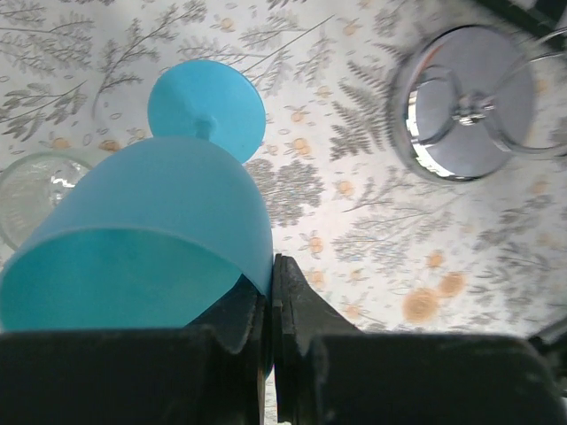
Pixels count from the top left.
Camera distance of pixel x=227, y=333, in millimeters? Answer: 75mm
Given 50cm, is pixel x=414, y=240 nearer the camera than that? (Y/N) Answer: Y
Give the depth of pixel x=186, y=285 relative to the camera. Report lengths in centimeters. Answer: 15.4cm
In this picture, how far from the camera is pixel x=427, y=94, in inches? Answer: 13.6in
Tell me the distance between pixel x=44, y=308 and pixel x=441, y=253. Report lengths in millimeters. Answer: 376mm
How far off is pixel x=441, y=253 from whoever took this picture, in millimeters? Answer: 405mm
